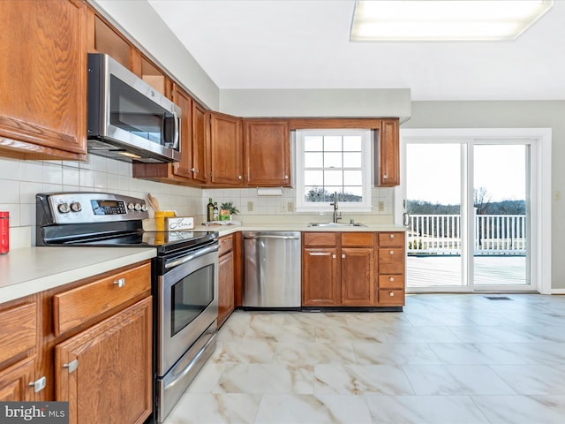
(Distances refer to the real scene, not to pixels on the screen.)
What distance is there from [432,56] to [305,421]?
2966mm

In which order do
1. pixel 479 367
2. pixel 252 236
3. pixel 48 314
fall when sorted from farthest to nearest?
pixel 252 236 → pixel 479 367 → pixel 48 314

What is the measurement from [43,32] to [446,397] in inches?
102

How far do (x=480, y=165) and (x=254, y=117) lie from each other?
2876 mm

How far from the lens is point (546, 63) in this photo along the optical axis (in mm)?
3139

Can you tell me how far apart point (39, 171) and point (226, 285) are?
70.3 inches

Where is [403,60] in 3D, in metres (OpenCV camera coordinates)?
(1.08, -1.34, 3.04)

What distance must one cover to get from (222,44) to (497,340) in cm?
321

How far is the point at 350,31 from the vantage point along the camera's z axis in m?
2.36

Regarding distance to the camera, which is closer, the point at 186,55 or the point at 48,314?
the point at 48,314

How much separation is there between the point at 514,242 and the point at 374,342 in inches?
111

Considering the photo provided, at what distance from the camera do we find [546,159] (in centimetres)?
413

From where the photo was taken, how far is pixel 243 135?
3830 millimetres

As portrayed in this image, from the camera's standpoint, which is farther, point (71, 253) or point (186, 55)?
point (186, 55)

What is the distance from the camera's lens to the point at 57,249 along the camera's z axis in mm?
1587

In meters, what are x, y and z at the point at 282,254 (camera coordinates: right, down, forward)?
(0.00, 0.43, 3.44)

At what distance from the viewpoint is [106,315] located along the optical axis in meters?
1.27

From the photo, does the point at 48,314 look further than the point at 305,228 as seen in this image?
No

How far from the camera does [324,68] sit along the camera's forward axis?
127 inches

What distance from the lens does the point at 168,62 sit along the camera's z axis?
2.49 meters

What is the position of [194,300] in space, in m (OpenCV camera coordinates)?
(-0.53, 0.53, 2.05)

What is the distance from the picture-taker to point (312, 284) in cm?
349

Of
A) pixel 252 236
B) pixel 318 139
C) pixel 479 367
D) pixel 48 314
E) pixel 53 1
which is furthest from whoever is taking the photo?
pixel 318 139
